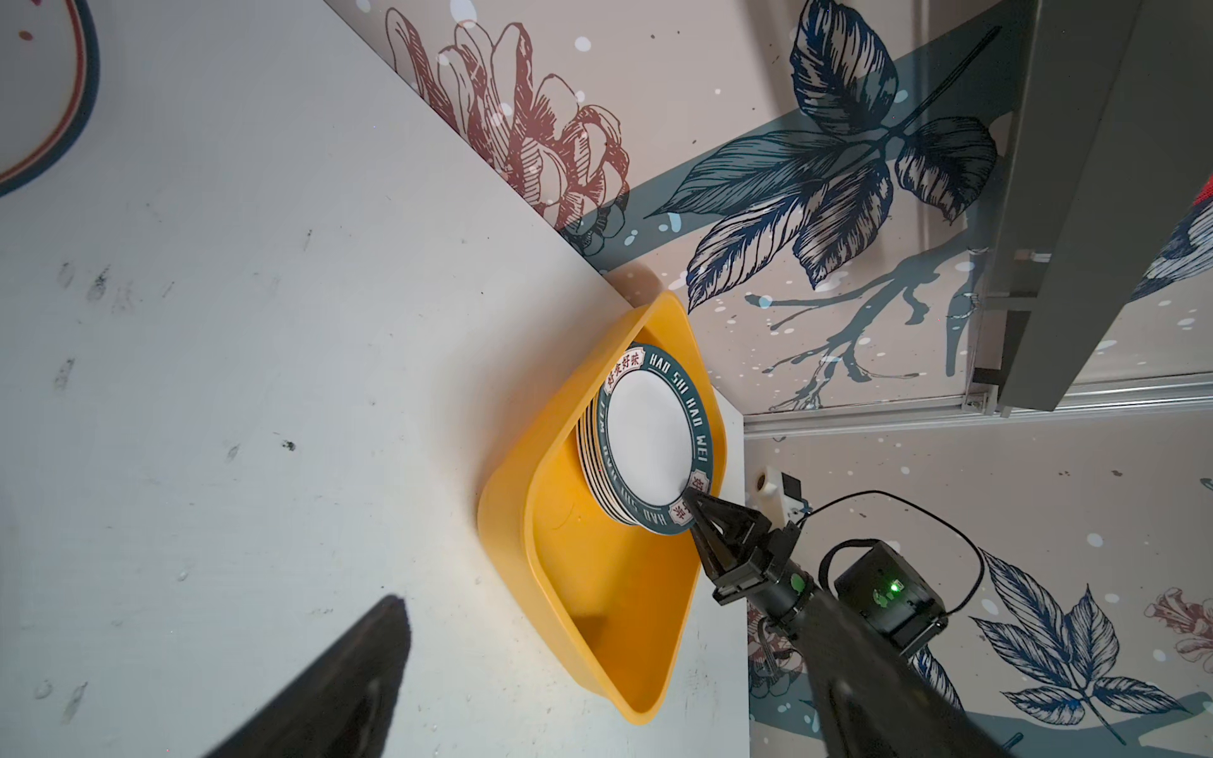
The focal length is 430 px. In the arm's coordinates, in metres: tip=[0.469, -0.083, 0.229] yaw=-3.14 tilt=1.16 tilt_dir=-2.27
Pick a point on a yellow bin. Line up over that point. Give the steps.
Yellow bin: at (600, 580)
Spot straight below the gripper: (236, 565)
Error right in the picture ≈ 0.303 m
Error up in the picture ≈ -0.036 m
Picture right, in the arm's axes = (cos(yaw), sin(yaw)) = (cos(-3.14), sin(-3.14)) = (-1.000, -0.002)
Picture up, in the arm's axes = (-sin(yaw), cos(yaw)) = (0.002, -1.000)
Move = error right × picture right + error up × picture up = 0.303 × (-1.000, -0.002) + (-0.036) × (0.002, -1.000) = (-0.303, 0.035) m
New position = tip + move = (0.469, -0.083) + (-0.303, 0.035) = (0.166, -0.048) m
Length of the move = √((-0.303)² + 0.035²) = 0.305 m
Lined up before moving (within 0.02 m)? 0.305 ≥ 0.02, so no
